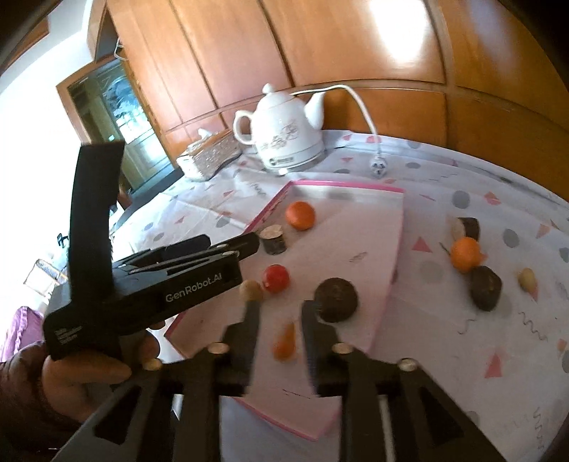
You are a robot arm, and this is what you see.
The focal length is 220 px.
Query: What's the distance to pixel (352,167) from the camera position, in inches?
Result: Roughly 15.2 inches from the viewpoint.
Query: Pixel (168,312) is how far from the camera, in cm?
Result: The depth is 9.3 centimetres.
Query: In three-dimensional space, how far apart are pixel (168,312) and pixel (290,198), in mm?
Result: I'd say 290 millimetres.
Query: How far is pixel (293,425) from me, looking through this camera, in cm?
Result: Pixel (293,425) sits about 13.5 centimetres away.
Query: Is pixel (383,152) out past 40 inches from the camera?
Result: no
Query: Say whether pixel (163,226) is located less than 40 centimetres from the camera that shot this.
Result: no
